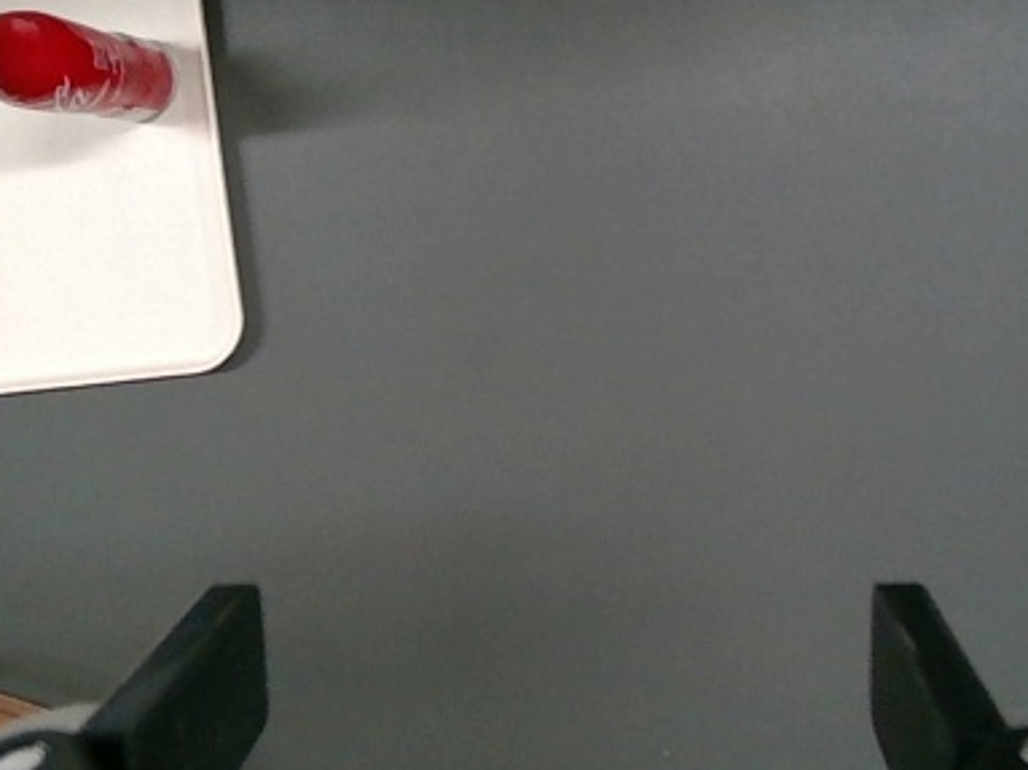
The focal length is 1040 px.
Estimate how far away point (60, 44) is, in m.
0.54
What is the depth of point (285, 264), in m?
0.65
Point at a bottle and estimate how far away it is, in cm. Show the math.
Location: (33, 60)
Endpoints: (26, 104), (41, 14)
Apparent size = √((41 − 26)² + (104 − 14)²) = 91 px
True size ≈ 4.8 cm
Distance from the camera = focal length × true size / apparent size = 1040 × 4.8 / 91 = 54.9 cm
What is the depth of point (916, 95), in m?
0.63
